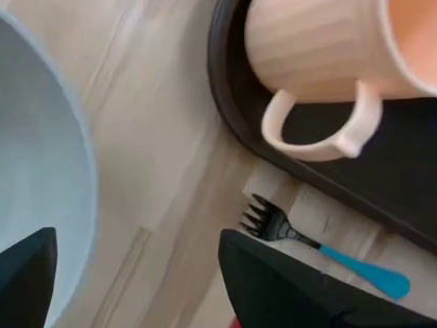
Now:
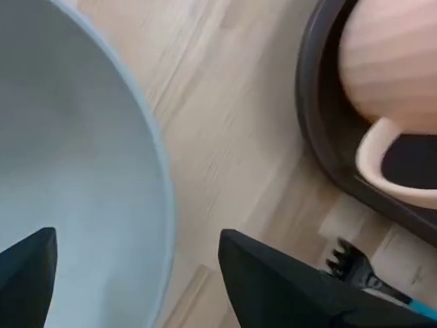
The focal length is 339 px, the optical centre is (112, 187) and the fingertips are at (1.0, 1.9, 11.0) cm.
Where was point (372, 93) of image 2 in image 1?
[271, 69]
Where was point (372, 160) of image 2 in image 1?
[275, 127]
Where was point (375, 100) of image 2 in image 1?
[274, 75]
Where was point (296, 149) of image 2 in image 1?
[215, 122]
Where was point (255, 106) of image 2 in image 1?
[177, 84]
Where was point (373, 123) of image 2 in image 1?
[274, 95]
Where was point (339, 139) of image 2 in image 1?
[251, 109]
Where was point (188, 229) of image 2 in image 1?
[127, 194]
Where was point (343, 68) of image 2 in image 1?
[248, 47]
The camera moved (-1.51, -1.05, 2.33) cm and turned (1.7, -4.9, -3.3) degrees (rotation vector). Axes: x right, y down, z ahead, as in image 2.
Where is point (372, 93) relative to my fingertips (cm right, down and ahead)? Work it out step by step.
Match in image 1: (271, 69)
Lens distortion: small
Without the rotation = (271, 69) rotated by (-1.7, 4.9, 3.3) degrees = (313, 85)
Disparity in x = 313 − 372 = -59 px
Pixels from centre = 313 − 112 = 201 px
Depth = (focal length × move right − pixels from centre × move ahead) ÷ disparity = (339 × (-1.51) − 201 × 2.33) ÷ (-59) = (-511.89 − 468.33) ÷ (-59) = -980.22 ÷ (-59) = 16.6 cm
Right of the camera ≈ 13.0 cm
Down from the camera ≈ -4.7 cm
Offset = (right, down, depth) − fingertips = (13.0, -4.7, 16.6) − (1.0, 1.9, 11.0) = (12.0, -6.6, 5.6) cm
Would closing now pinch that exact spot? no
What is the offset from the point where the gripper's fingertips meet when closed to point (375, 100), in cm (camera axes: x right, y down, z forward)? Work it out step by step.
Match in image 1: (274, 75)
Lens distortion: small
Without the rotation = (274, 75) rotated by (-1.7, 4.9, 3.3) degrees = (316, 92)
Disparity in x = 316 − 375 = -59 px
Pixels from centre = 316 − 112 = 204 px
Depth = (focal length × move right − pixels from centre × move ahead) ÷ disparity = (339 × (-1.51) − 204 × 2.33) ÷ (-59) = (-511.89 − 475.32) ÷ (-59) = -987.21 ÷ (-59) = 16.7 cm
Right of the camera ≈ 13.2 cm
Down from the camera ≈ -4.3 cm
Offset = (right, down, depth) − fingertips = (13.2, -4.3, 16.7) − (1.0, 1.9, 11.0) = (12.2, -6.2, 5.7) cm
Would closing now pinch that exact spot? no
